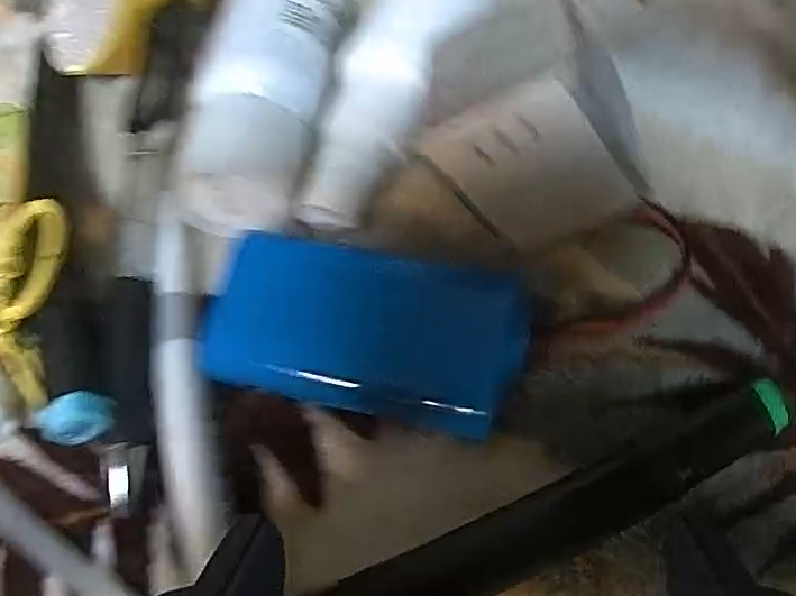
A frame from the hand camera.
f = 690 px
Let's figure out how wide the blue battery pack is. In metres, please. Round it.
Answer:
I'd put it at 0.03 m.
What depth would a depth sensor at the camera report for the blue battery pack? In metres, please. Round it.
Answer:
Around 0.13 m.
